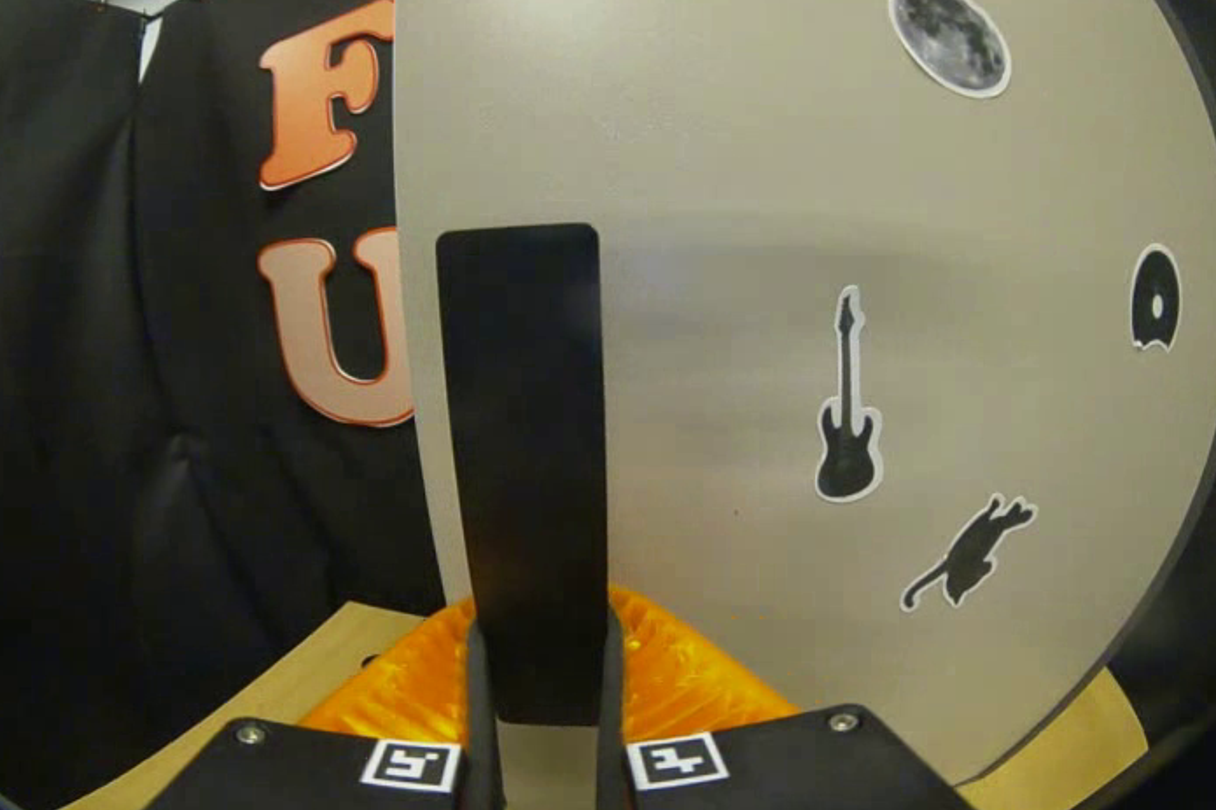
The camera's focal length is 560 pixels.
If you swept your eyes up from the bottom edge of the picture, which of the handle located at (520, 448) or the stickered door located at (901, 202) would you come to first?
the handle
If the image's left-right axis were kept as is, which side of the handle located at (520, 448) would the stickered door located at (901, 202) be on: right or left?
right
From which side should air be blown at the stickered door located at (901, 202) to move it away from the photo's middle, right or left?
left
